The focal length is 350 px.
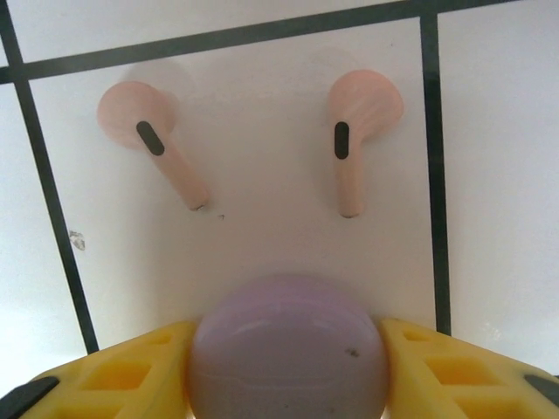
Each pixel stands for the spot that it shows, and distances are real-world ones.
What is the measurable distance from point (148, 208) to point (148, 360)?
3.8cm

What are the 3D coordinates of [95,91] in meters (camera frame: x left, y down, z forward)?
(0.046, -0.030, 0.085)

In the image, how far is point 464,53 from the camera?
0.079 meters

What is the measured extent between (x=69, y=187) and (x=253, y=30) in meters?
0.062

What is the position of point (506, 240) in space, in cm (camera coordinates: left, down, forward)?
(-5.8, 0.7, 8.7)

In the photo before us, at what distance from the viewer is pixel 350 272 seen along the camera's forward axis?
9.1 centimetres

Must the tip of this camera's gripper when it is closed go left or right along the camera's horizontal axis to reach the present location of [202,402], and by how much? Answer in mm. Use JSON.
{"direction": "left", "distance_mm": 20}

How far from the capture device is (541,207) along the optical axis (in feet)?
0.279

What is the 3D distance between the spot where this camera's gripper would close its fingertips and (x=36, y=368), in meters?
0.077

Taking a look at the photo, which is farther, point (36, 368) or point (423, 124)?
point (36, 368)

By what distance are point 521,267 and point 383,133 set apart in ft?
0.165

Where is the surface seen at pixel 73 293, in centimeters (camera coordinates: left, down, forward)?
(5.8, 2.3, 9.7)

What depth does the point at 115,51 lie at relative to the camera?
8.3 cm

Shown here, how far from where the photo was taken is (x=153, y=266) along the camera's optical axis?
94mm

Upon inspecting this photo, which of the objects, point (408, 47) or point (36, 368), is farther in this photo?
point (36, 368)

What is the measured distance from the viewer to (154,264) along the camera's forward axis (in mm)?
93

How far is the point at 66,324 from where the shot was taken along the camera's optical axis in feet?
0.324

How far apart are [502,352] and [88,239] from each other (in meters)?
0.117

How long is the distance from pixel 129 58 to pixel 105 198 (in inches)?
1.41

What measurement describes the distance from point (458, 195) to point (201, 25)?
7.5 centimetres

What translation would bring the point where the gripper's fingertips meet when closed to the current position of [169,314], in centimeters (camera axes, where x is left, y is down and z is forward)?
(3.3, -0.6, 0.3)

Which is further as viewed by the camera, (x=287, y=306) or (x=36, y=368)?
(x=36, y=368)

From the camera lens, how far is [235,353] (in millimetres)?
76

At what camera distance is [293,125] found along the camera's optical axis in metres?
0.084
